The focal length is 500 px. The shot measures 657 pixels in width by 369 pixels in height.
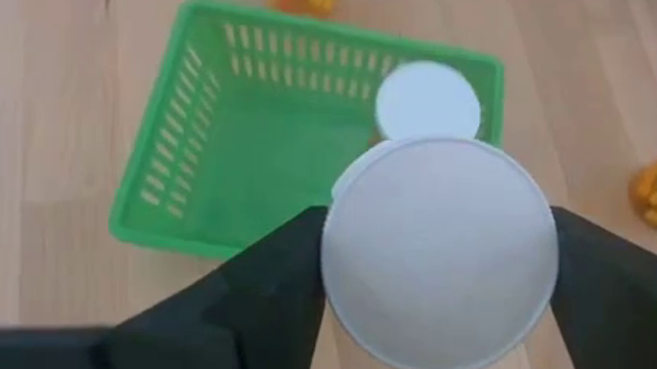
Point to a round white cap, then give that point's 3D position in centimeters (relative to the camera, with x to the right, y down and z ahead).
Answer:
(438, 275), at (2.0, 1.6, 9.0)

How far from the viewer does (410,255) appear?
0.296 feet

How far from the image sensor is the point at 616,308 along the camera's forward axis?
70 millimetres

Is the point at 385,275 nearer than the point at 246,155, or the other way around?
the point at 385,275

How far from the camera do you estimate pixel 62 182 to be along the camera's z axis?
259mm

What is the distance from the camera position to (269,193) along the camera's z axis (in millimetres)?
262

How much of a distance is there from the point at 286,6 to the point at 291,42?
45mm

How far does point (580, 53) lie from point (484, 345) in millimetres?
263

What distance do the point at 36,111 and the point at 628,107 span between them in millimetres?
330

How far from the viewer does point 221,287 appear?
0.233ft

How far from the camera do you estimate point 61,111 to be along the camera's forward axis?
0.269m

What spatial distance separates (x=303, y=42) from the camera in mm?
238

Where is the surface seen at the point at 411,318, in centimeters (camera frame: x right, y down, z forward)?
(1.5, 2.4, 9.0)

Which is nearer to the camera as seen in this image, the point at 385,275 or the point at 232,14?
the point at 385,275

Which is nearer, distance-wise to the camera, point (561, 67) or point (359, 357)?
point (359, 357)

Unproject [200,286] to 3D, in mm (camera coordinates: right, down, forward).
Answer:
(-17, 14, 72)

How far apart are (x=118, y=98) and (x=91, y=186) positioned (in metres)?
0.048

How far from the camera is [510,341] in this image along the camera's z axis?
0.295 ft
